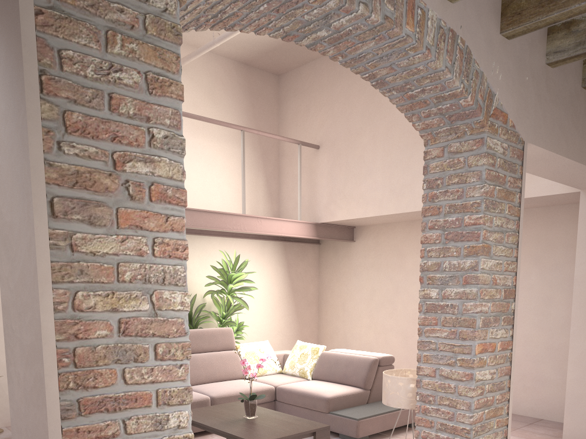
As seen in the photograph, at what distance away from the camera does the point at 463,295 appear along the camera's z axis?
2.94 meters

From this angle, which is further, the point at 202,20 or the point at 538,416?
the point at 538,416

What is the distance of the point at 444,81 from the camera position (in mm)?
2817

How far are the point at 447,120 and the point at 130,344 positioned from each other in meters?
2.18

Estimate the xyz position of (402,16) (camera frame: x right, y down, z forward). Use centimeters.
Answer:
(46, -82, 253)

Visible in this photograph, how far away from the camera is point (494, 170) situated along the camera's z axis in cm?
303

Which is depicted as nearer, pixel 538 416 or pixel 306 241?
pixel 538 416

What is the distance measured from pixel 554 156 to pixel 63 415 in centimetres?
330

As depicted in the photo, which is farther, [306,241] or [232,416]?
[306,241]

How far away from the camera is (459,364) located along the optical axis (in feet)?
9.50

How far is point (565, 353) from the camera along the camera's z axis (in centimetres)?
528

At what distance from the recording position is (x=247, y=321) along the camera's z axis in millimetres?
7205

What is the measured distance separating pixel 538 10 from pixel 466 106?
54 centimetres

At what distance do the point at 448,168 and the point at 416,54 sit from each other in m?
0.69

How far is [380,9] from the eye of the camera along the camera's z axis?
2.44m

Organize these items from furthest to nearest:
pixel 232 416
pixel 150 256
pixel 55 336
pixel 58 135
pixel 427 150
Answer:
pixel 232 416, pixel 427 150, pixel 150 256, pixel 58 135, pixel 55 336

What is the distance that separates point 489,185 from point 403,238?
13.4 ft

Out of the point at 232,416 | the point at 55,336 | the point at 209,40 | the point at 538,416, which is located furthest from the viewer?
the point at 209,40

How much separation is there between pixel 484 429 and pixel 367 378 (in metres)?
2.36

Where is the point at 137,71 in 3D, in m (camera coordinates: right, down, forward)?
(-0.44, -0.40, 1.70)

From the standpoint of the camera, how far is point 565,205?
5.54 meters

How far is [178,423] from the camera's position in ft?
5.34

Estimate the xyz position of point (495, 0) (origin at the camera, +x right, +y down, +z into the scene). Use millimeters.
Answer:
(1029, -1066, 3056)
